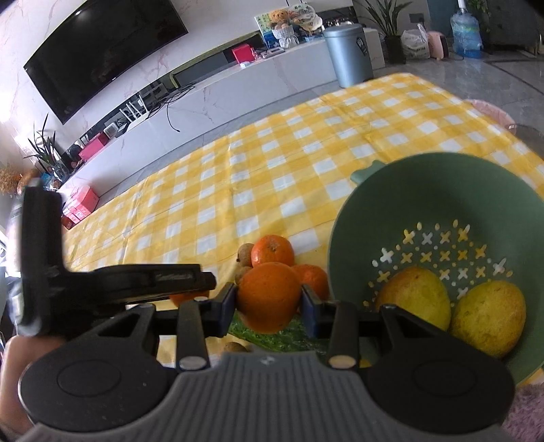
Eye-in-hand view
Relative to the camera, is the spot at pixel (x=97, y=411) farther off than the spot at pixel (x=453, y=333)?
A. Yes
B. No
B
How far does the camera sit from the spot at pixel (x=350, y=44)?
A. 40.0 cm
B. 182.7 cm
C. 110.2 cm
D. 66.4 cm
C
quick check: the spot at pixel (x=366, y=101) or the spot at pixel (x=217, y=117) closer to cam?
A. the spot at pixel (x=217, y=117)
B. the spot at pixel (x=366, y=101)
B
